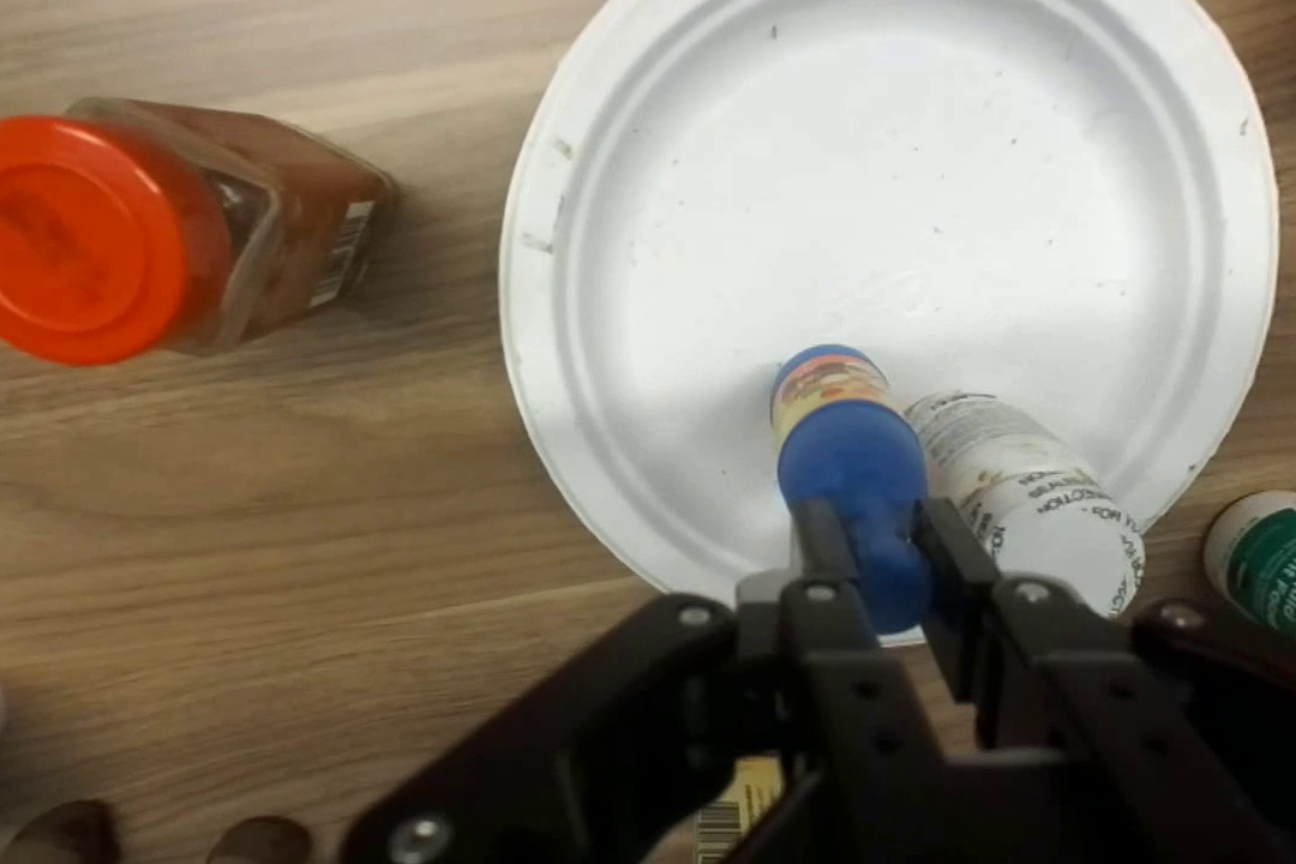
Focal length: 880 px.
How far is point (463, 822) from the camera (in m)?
0.085
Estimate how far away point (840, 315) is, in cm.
26.7
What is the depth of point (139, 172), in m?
0.149
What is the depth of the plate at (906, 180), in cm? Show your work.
Physical span ≈ 21.7 cm
Opposite edges: (499, 300), (1275, 300)
Apparent span = 1275 − 499 = 776 px
Depth = focal length × physical span / apparent span = 880 × 21.7 / 776 = 24.6 cm
